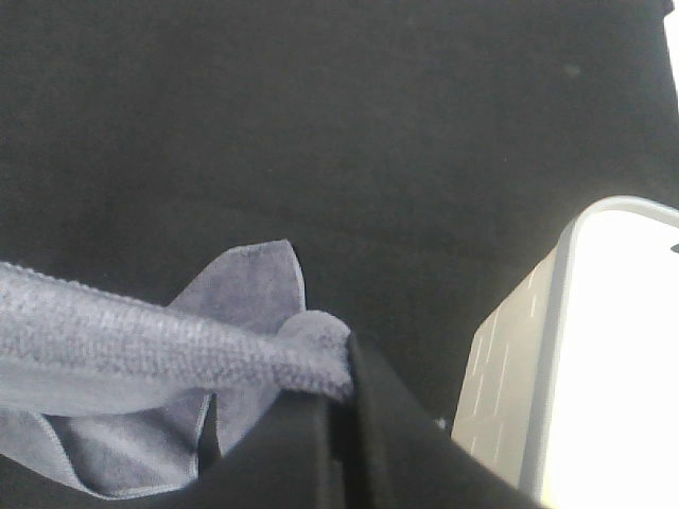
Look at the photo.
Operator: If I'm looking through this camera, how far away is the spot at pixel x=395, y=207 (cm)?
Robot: 57.6 cm
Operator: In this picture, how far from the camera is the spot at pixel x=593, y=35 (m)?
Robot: 0.757 m
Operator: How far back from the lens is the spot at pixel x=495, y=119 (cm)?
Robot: 65.6 cm
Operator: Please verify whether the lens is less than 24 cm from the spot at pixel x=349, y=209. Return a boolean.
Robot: false
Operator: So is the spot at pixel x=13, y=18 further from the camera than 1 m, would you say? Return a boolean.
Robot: false
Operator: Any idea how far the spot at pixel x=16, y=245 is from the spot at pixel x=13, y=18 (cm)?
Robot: 30.2 cm
